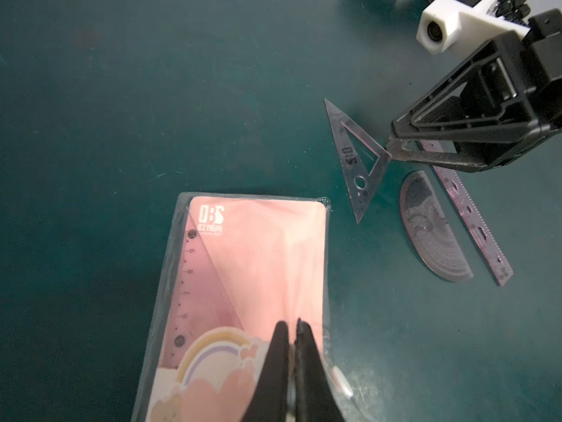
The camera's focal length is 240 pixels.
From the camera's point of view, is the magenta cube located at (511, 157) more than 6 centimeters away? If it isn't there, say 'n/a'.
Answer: n/a
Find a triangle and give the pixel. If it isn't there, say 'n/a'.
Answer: (350, 161)
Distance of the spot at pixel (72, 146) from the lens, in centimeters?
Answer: 12.8 centimeters.
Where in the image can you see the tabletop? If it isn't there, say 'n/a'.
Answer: (103, 109)
